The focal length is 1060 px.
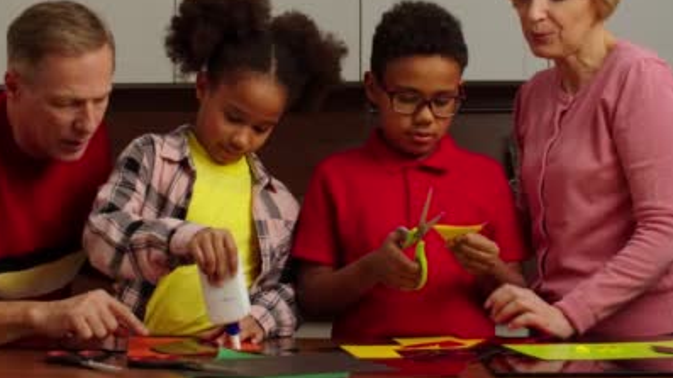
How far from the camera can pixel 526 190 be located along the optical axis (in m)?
1.60

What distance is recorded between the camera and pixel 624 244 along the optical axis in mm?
1443

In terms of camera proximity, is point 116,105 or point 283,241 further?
point 116,105

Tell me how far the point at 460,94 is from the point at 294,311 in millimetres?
421

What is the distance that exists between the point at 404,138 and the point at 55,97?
1.73ft

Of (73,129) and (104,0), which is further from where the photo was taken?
(104,0)

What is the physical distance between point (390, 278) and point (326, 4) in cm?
138

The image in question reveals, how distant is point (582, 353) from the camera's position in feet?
3.93

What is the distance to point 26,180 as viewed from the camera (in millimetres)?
1499

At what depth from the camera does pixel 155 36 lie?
2.68 meters

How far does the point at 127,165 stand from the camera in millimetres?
1504

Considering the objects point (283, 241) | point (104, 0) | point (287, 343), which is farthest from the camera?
point (104, 0)

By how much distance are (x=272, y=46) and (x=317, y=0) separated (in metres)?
1.11

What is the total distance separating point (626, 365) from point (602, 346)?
0.16 m

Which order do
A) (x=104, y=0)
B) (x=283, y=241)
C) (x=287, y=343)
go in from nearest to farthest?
(x=287, y=343)
(x=283, y=241)
(x=104, y=0)

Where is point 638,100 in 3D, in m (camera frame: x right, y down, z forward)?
(0.40, -0.12, 1.41)

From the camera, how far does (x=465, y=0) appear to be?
8.75 feet

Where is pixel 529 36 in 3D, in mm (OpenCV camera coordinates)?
(267, -211, 1474)

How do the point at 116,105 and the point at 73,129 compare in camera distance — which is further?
the point at 116,105

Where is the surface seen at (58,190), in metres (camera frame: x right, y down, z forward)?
(-0.40, 0.00, 1.53)

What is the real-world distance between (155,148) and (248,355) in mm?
442

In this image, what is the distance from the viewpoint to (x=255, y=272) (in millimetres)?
1522

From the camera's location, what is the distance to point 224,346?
1.25 m
